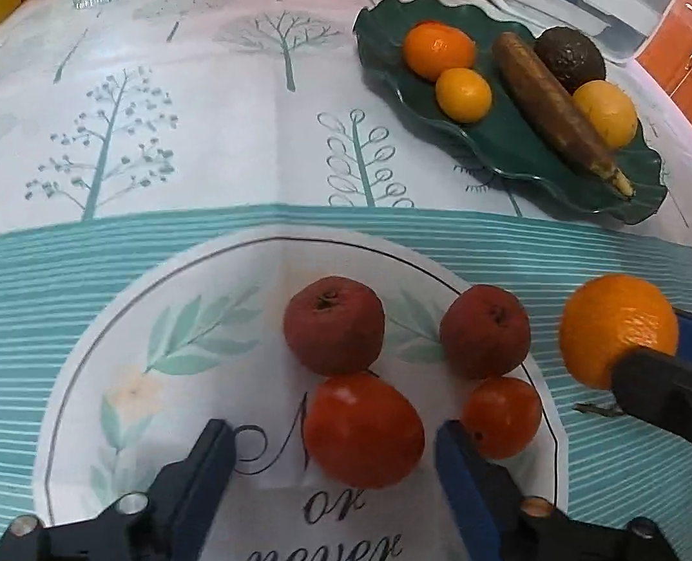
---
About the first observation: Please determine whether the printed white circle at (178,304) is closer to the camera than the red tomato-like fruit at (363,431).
No
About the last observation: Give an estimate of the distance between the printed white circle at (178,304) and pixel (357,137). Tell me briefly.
Estimated: 0.12 m.
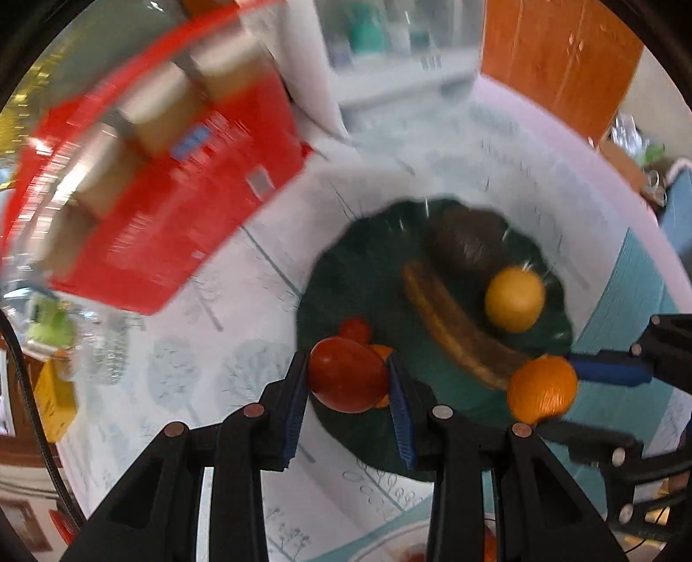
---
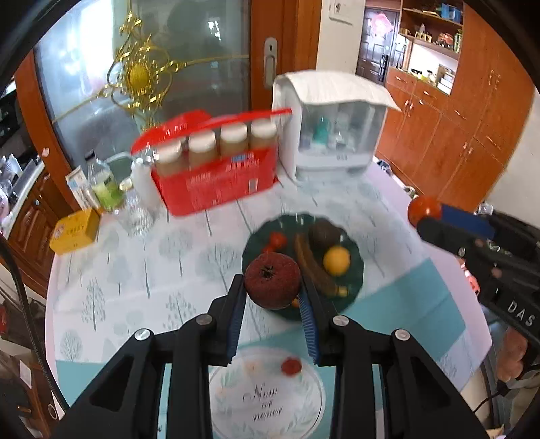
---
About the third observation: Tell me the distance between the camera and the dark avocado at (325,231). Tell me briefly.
0.40 m from the camera.
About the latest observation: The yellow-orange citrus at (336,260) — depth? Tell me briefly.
Estimated at 0.37 m.
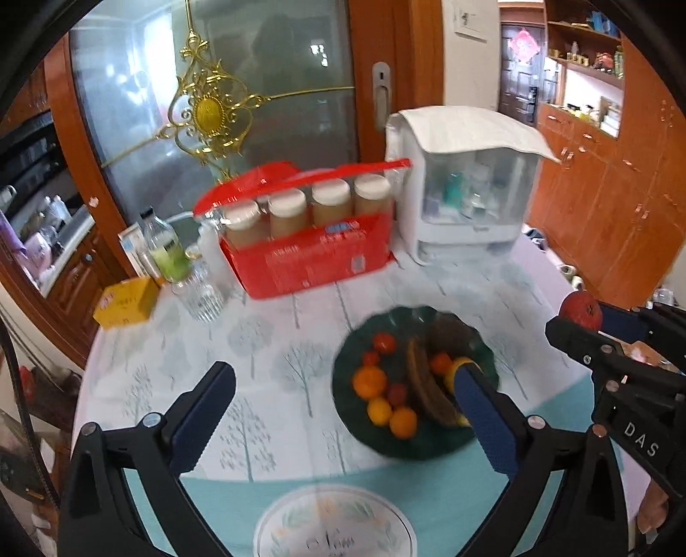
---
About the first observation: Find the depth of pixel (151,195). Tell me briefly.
It's about 0.16 m away.
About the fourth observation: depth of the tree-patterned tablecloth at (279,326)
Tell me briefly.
Around 0.44 m.
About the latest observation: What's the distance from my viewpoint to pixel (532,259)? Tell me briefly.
Its depth is about 0.50 m.
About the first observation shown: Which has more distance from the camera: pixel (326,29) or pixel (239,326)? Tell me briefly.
Pixel (326,29) is farther.
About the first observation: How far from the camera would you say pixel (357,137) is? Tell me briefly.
Approximately 0.20 m.
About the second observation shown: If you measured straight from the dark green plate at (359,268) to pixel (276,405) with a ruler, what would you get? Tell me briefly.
0.16 m or so.
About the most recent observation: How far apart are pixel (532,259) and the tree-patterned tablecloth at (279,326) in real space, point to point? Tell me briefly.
Looks like 0.58 m.
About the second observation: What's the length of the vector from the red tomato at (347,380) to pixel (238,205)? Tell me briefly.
About 0.23 m, straight-line.
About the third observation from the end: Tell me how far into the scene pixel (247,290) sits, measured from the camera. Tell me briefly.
About 0.26 m.
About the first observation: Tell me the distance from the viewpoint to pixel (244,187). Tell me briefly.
0.17 m or so.
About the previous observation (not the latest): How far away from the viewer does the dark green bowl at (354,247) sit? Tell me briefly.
Maybe 0.41 m.
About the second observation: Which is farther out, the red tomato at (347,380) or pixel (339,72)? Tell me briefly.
Pixel (339,72) is the more distant one.
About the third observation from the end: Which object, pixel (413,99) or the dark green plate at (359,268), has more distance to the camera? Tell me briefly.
Pixel (413,99) is the more distant one.
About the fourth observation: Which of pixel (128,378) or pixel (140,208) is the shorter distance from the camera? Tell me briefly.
Pixel (128,378) is closer.
